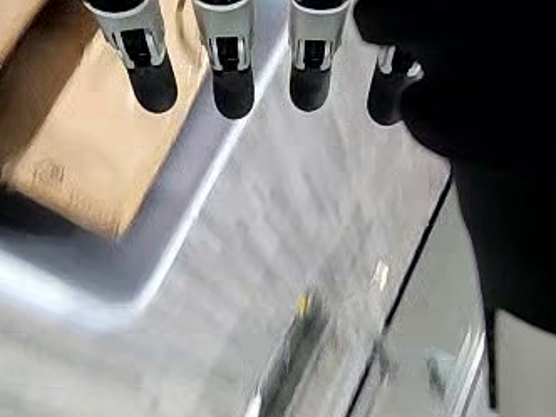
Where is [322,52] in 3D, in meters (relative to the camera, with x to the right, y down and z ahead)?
(0.015, -0.052, 0.178)

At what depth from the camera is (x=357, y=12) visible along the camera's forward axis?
0.071m

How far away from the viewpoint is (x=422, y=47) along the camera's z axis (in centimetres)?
6.3

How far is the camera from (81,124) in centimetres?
39.1

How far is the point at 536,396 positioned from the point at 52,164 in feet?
1.233

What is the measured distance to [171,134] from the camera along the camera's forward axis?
476 mm

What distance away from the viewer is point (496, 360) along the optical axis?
75 millimetres

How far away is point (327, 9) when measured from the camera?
0.514 ft

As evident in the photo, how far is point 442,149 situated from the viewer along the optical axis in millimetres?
66

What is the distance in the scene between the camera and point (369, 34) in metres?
0.069

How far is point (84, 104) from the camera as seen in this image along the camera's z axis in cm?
38.9

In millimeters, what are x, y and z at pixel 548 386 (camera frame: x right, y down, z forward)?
(34, 23, 68)

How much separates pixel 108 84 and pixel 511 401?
386 mm

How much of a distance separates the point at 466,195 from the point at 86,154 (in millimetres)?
380

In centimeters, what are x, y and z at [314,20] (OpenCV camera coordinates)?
(1.1, -5.6, 16.1)
